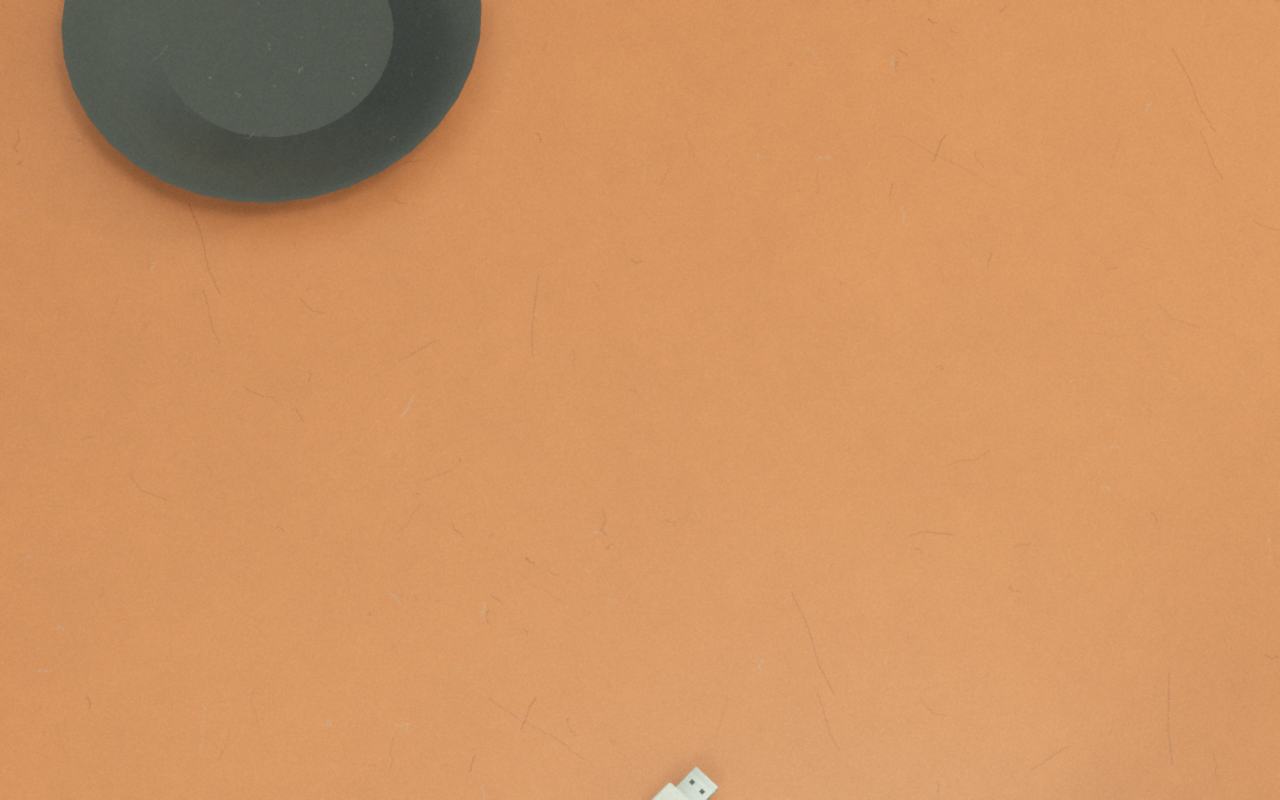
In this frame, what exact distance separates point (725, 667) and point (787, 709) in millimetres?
29

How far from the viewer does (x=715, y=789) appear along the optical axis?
1000 millimetres

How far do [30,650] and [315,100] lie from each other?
0.265 m

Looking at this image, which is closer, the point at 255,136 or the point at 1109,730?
the point at 1109,730

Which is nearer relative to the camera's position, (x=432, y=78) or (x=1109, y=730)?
(x=1109, y=730)

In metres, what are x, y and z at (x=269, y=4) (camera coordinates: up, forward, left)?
(0.172, 1.136, 0.161)

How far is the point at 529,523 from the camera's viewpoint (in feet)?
3.439

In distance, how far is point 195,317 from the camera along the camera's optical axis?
1081 millimetres

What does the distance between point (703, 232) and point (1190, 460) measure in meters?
0.222

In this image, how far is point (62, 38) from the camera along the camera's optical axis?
1111 millimetres

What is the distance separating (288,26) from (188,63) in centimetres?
4.6

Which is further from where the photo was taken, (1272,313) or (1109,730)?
(1272,313)

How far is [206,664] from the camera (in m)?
1.023

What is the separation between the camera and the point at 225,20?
113.2 centimetres

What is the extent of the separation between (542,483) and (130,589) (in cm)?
16.9

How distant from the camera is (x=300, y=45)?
1.128 metres

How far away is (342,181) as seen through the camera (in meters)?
1.087

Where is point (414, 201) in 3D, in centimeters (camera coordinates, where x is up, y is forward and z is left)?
(8.4, 110.4, 9.5)

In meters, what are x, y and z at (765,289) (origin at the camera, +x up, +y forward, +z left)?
(0.046, 1.090, -0.052)

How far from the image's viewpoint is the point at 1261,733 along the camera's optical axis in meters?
1.019

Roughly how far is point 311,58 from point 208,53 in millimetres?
45
